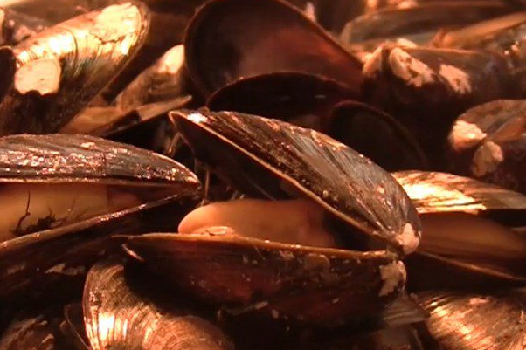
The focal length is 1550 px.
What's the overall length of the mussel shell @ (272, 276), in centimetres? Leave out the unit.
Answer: 5.6
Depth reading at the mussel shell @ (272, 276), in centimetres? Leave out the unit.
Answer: 31.8
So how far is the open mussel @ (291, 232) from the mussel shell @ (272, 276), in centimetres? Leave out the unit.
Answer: 2.2
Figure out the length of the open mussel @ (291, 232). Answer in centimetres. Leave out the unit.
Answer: 6.0
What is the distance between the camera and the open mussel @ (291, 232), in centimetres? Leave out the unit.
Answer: 33.8
